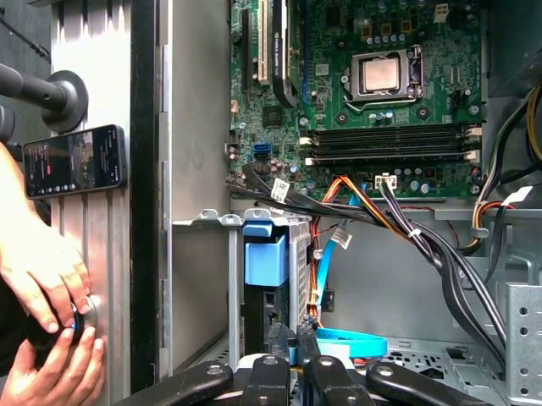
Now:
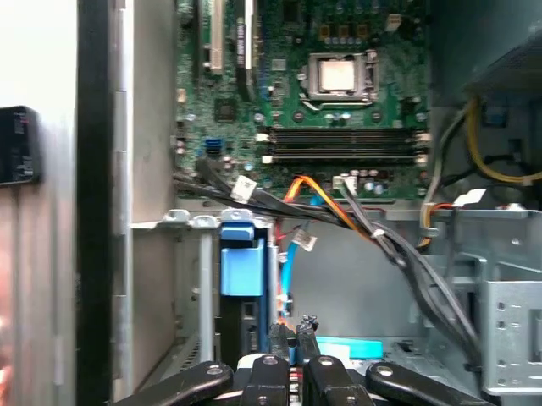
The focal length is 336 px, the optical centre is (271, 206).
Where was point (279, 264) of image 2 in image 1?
[312, 260]
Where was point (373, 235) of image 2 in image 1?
[410, 234]
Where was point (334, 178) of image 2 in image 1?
[376, 177]
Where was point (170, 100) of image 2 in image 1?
[225, 111]
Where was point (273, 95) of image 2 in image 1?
[317, 99]
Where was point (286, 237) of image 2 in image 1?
[323, 235]
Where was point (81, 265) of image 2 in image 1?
[134, 253]
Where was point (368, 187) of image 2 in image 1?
[414, 186]
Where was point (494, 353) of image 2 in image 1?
[515, 360]
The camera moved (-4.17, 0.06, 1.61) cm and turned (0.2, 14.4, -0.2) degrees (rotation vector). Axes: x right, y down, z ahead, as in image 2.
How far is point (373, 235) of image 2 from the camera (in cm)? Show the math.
Same point in image 1: (410, 234)
Lens distortion: small
Corrected for the turn = (410, 234) rotated by (-0.2, -14.4, 0.2) degrees = (319, 234)
Parallax in x = 319 - 373 = -54 px
Pixels from centre = 319 - 271 = 48 px
Depth = (focal length × move right - pixels from centre × move ahead) / parallax = (336 × (-4.17) - 48 × 1.61) / (-54) = (-1401.12 - 77.28) / (-54) = -1478.4 / (-54) = 27.4 cm
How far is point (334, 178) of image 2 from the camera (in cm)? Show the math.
Same point in image 1: (376, 177)
Lens distortion: small
Corrected for the turn = (376, 177) rotated by (-0.2, -14.4, 0.2) degrees = (288, 180)
Parallax in x = 288 - 334 = -46 px
Pixels from centre = 288 - 271 = 17 px
Depth = (focal length × move right - pixels from centre × move ahead) / parallax = (336 × (-4.17) - 17 × 1.61) / (-46) = (-1401.12 - 27.37) / (-46) = -1428.49 / (-46) = 31.1 cm
